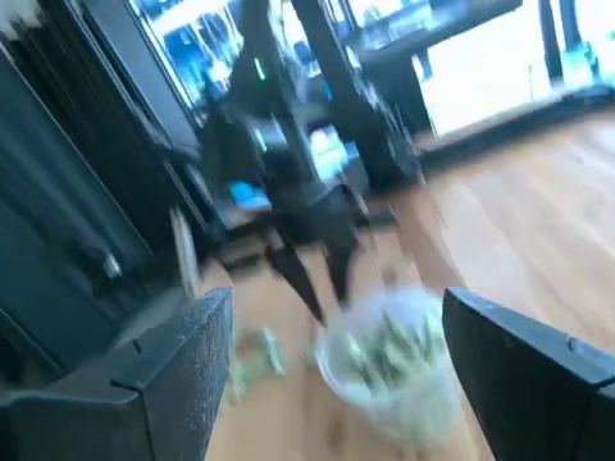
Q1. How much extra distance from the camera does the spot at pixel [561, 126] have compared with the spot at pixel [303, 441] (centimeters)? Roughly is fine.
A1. 29

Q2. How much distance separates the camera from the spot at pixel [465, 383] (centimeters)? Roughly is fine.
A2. 9

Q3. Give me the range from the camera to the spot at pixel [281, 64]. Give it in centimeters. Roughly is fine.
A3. 40

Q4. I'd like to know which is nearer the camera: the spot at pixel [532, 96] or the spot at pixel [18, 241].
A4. spot at pixel [532, 96]

